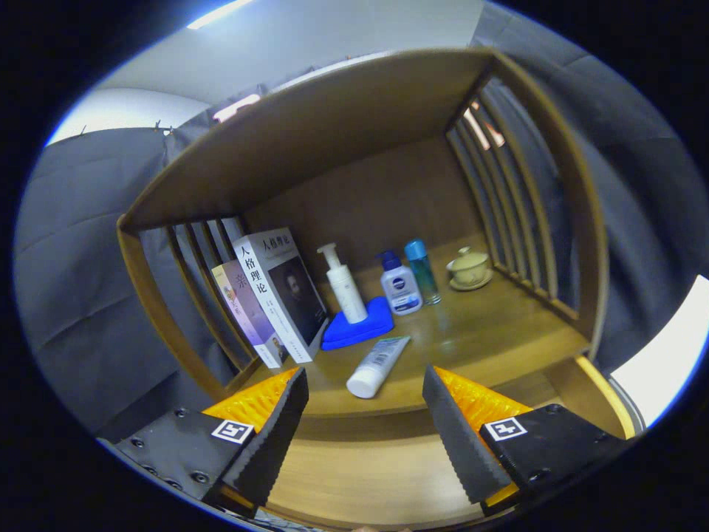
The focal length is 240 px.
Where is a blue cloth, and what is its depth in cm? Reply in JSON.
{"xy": [344, 333], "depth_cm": 42.5}
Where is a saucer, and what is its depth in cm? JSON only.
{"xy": [456, 285], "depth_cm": 46.7}
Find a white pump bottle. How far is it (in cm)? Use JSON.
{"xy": [341, 279], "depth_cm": 45.5}
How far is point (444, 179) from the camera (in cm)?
47.2
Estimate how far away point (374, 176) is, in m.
0.490
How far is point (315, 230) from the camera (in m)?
0.539
